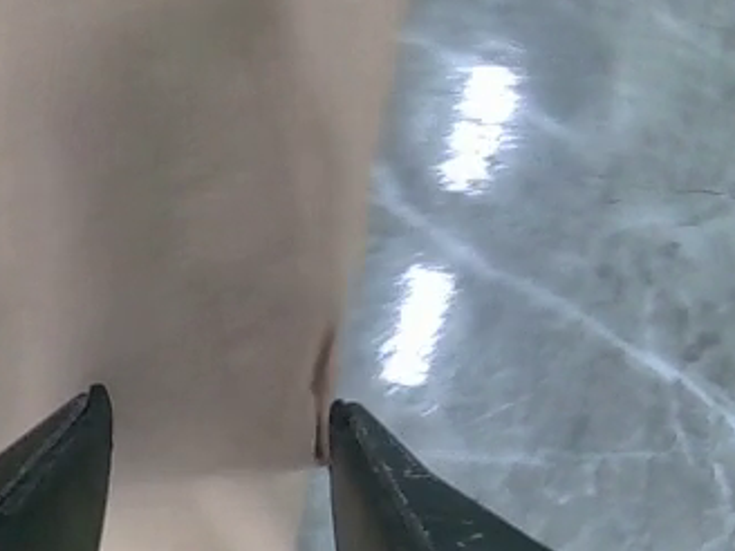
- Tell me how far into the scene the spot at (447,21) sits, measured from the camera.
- 16.9 cm
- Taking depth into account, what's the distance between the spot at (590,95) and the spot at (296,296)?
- 7.0 cm
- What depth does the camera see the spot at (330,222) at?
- 17.8 cm
